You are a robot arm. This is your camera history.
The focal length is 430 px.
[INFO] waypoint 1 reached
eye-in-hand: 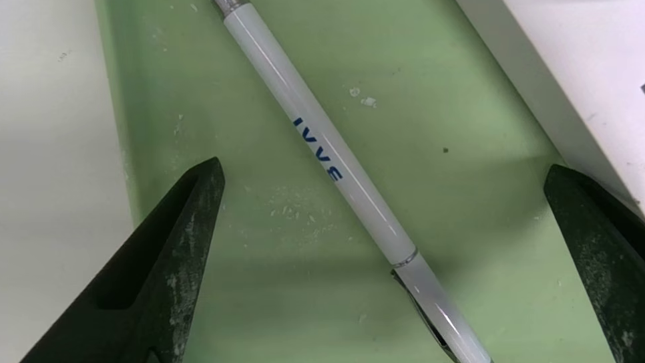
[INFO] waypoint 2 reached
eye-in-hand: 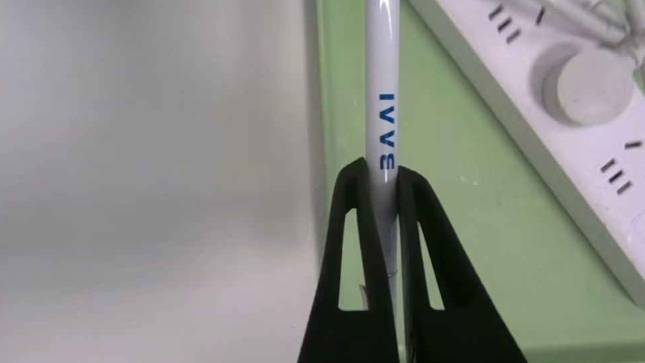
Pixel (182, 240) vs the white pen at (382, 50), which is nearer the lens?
the white pen at (382, 50)
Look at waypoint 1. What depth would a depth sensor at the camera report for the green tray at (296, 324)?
5.4 inches
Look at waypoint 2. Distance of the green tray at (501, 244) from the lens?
8.5 inches
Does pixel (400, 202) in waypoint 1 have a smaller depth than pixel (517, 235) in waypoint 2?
yes
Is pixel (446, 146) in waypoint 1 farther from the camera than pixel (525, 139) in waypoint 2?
no
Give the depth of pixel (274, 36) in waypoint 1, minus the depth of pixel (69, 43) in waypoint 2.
-4.1 inches
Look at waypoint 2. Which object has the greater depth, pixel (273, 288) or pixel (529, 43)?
pixel (273, 288)
